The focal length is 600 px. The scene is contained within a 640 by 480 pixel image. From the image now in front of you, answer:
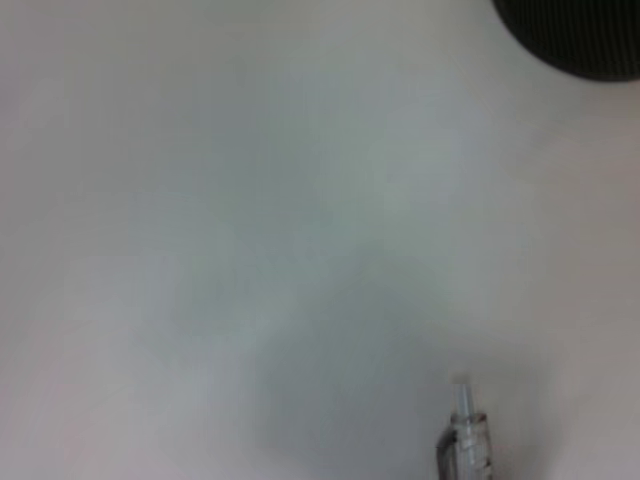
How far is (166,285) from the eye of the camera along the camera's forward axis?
19.4 centimetres

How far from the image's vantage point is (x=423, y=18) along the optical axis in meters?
0.203

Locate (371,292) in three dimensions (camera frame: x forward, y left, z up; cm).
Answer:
(19.3, -1.4, -1.6)

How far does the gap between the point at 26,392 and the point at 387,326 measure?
115 mm

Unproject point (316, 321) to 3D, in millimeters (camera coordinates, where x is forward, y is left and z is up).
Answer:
(192, 3, -25)

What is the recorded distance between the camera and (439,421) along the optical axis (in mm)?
188

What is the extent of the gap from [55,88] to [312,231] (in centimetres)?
9.8

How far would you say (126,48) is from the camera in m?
0.204

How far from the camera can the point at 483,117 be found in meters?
0.199

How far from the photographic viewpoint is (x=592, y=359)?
0.189m

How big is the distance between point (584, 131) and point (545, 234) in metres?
0.036

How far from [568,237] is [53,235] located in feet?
0.541

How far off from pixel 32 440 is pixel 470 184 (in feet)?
0.524

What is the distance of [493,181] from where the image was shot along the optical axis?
0.196 metres

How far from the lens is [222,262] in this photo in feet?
0.640

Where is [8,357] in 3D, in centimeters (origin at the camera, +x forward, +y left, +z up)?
(19.3, 10.0, -3.7)

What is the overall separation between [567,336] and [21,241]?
0.577ft

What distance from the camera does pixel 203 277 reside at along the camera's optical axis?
19.4 cm
